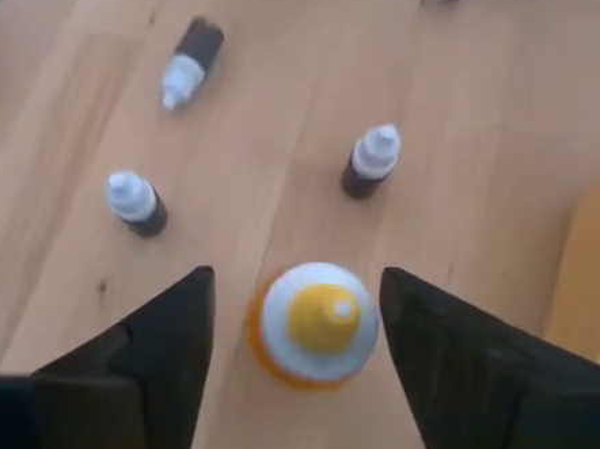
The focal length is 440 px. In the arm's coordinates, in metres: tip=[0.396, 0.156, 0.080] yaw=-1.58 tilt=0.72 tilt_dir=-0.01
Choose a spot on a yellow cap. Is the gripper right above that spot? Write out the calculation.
Yellow cap: pixel (319, 318)
Spot straight below the gripper: (296, 300)
Offset right in the image ≈ 0.004 m
Offset up in the image ≈ -0.007 m
Image right, in the arm's axes = (cos(yaw), sin(yaw)) = (cos(-1.58), sin(-1.58)) = (-0.009, -1.000)
Image up, in the arm's axes = (-sin(yaw), cos(yaw)) = (1.000, -0.009)
Move = offset right × image right + offset up × image up = 0.004 × (-0.009, -1.000) + (-0.007) × (1.000, -0.009) = (-0.007, -0.004) m
New position = tip + move = (0.396, 0.156) + (-0.007, -0.004) = (0.389, 0.152) m
Length of the move = √((-0.007)² + (-0.004)²) = 0.008 m
Lined up (within 0.02 m)? 0.008 < 0.02, so yes
